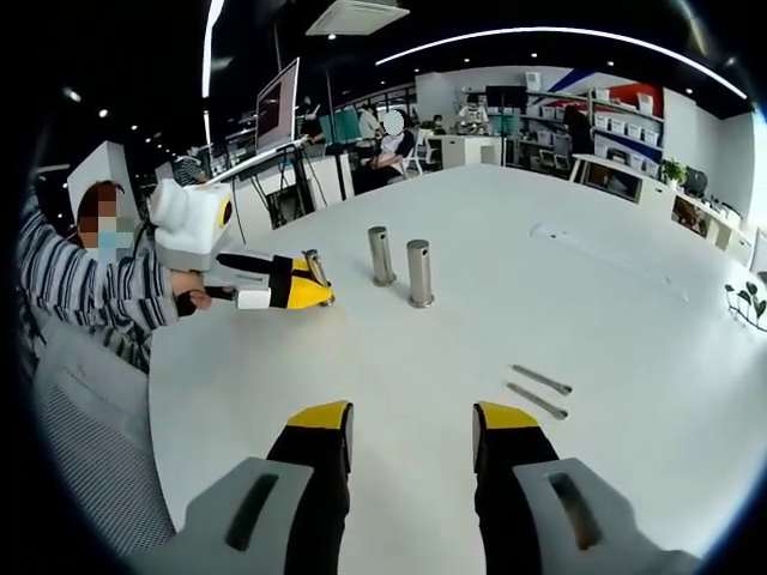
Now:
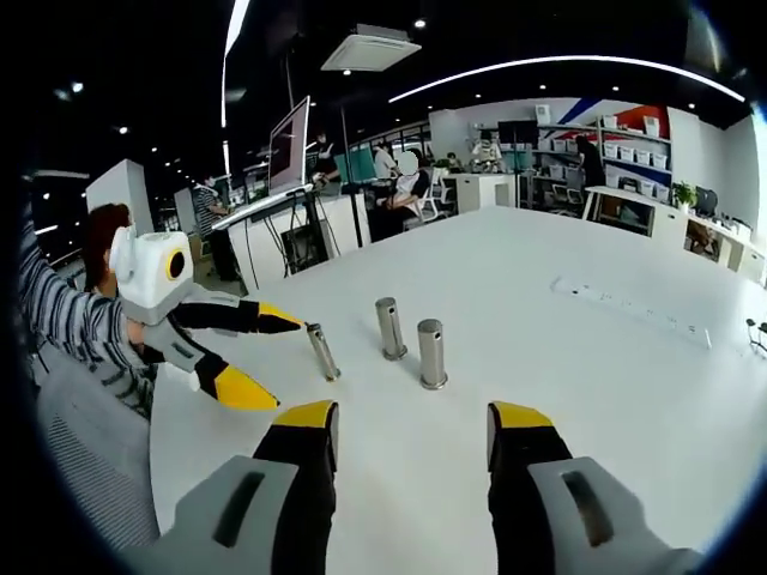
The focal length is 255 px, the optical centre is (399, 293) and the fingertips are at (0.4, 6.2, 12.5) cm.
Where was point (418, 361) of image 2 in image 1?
[407, 284]
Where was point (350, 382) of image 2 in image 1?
[344, 307]
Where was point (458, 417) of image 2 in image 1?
[445, 335]
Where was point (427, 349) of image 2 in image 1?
[415, 267]
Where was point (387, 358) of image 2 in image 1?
[378, 285]
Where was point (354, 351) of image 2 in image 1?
[347, 280]
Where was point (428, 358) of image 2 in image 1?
[416, 276]
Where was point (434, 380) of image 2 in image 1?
[421, 298]
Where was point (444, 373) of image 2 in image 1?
[430, 293]
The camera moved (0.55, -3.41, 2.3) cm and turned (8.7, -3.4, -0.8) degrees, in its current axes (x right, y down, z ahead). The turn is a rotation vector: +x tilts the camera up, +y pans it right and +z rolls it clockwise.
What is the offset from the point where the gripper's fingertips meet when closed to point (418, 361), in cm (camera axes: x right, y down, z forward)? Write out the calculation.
Match in image 1: (407, 284)
Lens distortion: small
Corrected for the turn = (407, 284) rotated by (-8.7, 3.4, 0.8) degrees = (422, 323)
Shift in y = 323 - 361 = -38 px
Pixels from centre = 323 - 293 = 30 px
Depth = (focal length · move down - pixels from centre · move ahead) / shift = (255 · (-3.41) - 30 · 2.3) / (-38) = (-869.55 - 69) / (-38) = -938.55 / (-38) = 24.7 cm
Right of the camera ≈ 2.0 cm
Down from the camera ≈ 6.7 cm
Offset = (right, down, depth) - fingertips = (2.0, 6.7, 24.7) - (0.4, 6.2, 12.5) = (1.6, 0.5, 12.2) cm
Between the fingers? no
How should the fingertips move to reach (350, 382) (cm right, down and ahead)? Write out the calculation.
Match in image 1: (344, 307)
Lens distortion: too large to triangulate
Depth by eye ≈ 23.4 cm
Right of the camera ≈ -4.7 cm
Down from the camera ≈ 8.7 cm
Offset = (right, down, depth) - fingertips = (-4.7, 8.7, 23.4) - (0.4, 6.2, 12.5) = (-5.1, 2.5, 10.9) cm
Between the fingers? no
